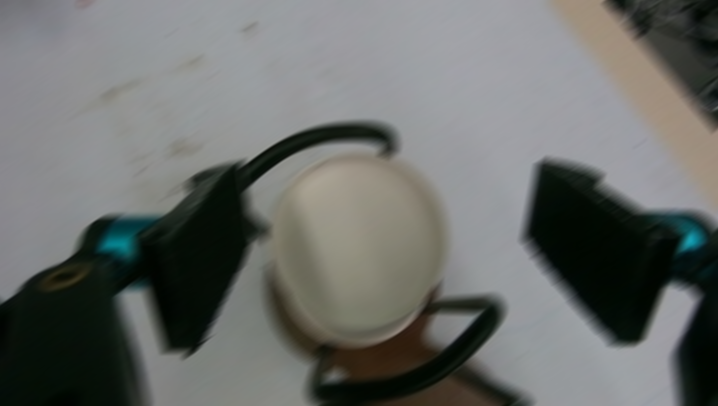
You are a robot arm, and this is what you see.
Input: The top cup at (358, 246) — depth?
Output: 10.9 cm or so.
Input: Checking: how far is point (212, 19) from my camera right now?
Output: I'd estimate 30.0 cm.
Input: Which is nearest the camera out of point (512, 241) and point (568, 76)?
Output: Going with point (512, 241).
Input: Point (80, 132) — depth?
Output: Its depth is about 26.5 cm.
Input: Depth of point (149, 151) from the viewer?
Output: Point (149, 151) sits about 26.2 cm away.
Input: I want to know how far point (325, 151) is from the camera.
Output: It's about 26.6 cm away.
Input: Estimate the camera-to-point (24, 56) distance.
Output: 28.2 cm or so.
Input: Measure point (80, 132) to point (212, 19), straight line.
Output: roughly 13.4 cm
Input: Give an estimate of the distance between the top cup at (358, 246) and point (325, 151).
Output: I get 16.7 cm.
